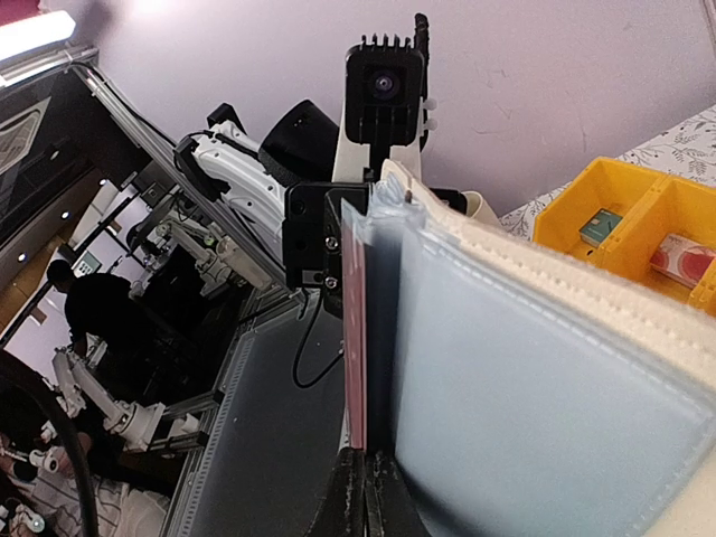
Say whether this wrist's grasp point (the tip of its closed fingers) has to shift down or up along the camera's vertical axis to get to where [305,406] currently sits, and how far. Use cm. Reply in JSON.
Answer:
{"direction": "down", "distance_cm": 18.1}

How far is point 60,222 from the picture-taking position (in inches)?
141.24

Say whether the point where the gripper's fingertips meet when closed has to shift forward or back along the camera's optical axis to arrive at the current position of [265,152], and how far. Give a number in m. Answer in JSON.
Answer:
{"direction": "forward", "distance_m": 0.176}

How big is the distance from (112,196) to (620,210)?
4.58 meters

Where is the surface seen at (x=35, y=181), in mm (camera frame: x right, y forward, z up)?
(-3967, 3406, 1037)

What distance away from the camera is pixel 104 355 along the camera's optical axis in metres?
2.53

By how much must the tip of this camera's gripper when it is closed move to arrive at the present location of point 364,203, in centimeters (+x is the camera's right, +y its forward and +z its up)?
(0.1, 8.7, 8.3)

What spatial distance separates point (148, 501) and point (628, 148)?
4.309 feet

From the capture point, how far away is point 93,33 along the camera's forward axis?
20.44 inches

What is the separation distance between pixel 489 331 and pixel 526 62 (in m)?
0.62

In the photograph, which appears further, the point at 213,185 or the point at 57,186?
the point at 57,186

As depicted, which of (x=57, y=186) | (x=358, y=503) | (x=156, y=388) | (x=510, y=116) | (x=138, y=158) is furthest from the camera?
(x=57, y=186)

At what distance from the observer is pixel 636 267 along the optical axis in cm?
35.2

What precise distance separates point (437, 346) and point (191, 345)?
3635 millimetres

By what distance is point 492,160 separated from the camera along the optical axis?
635 mm

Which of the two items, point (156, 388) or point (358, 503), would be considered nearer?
point (358, 503)

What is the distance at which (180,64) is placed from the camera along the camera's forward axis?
568 mm

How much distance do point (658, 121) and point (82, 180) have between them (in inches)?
211.79

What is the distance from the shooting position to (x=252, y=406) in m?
0.70

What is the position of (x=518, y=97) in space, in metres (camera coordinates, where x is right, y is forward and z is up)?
(0.265, 0.557, 0.281)

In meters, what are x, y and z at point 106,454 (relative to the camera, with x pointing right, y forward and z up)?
(-0.716, 0.824, -0.532)

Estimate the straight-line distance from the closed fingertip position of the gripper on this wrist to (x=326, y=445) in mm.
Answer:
469

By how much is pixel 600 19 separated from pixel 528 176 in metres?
0.32

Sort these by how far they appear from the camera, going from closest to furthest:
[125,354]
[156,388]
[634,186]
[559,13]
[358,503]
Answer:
[358,503] → [634,186] → [559,13] → [125,354] → [156,388]

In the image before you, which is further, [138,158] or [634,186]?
[138,158]

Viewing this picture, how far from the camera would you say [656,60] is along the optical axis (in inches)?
18.01

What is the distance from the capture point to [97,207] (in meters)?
3.58
